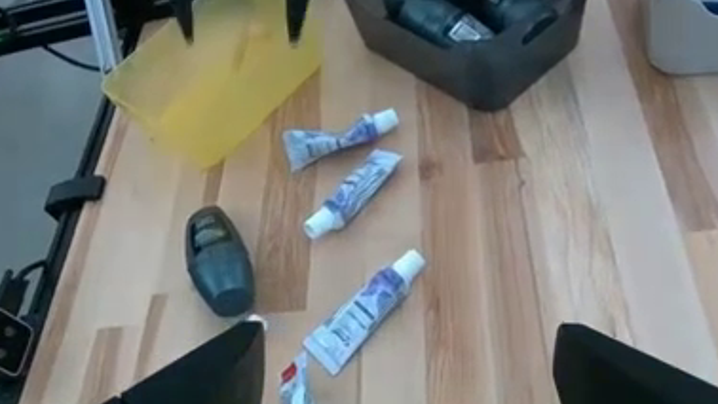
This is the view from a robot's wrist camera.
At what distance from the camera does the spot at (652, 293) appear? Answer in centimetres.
39.7 cm
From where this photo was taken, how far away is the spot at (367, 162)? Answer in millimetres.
506 mm
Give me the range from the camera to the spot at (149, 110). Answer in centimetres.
59.6 cm
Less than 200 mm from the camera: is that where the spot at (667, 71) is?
no
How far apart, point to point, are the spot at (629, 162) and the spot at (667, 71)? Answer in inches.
3.7 in
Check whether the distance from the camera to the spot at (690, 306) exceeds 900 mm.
no
